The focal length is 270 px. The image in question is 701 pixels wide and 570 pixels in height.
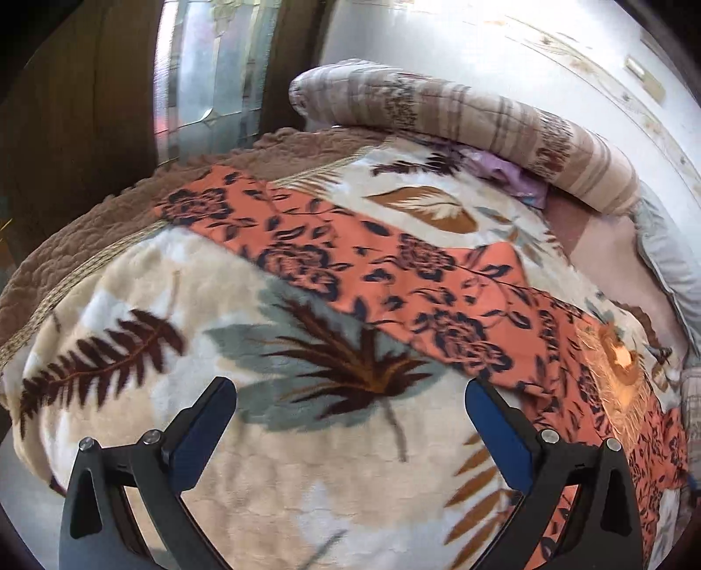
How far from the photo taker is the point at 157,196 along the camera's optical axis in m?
0.23

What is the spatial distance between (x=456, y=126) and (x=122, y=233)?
20.02 inches

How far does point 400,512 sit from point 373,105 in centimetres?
56.9

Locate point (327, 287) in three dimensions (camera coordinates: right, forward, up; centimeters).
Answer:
(-1.6, 19.8, 1.0)

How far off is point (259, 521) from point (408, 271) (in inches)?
8.83

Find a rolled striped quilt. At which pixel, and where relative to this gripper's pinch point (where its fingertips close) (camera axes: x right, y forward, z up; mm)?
[460, 118], offset (189, 222, 346)

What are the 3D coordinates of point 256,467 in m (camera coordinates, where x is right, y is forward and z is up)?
(-0.049, 0.117, -0.087)

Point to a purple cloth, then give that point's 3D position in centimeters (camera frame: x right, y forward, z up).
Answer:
[508, 171], at (29.1, 38.8, 23.8)

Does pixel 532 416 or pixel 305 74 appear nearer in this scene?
pixel 532 416

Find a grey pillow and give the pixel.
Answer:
(666, 263)

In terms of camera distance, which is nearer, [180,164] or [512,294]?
[512,294]

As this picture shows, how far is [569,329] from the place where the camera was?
27.0cm

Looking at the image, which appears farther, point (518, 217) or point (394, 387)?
point (518, 217)

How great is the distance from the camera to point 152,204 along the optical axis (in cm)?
22.0

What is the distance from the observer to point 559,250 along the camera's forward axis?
42.9 centimetres

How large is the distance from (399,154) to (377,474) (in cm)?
51.4

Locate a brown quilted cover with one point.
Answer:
(65, 258)

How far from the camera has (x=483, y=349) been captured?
190 millimetres

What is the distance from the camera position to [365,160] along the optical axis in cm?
40.6

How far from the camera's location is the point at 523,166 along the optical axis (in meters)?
0.38

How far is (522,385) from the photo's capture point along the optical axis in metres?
0.16
